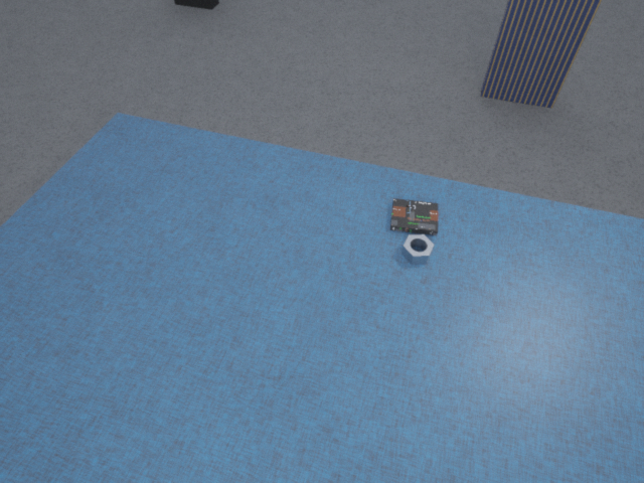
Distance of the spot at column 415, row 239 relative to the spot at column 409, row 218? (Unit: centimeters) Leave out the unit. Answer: 4.8
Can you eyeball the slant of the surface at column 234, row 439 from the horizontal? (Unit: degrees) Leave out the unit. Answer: 0
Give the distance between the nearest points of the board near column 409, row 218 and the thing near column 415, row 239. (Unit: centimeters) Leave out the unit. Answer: 1.9
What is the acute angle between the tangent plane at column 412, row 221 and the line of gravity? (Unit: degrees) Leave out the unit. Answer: 90
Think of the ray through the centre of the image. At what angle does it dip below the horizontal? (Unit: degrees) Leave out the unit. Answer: 51
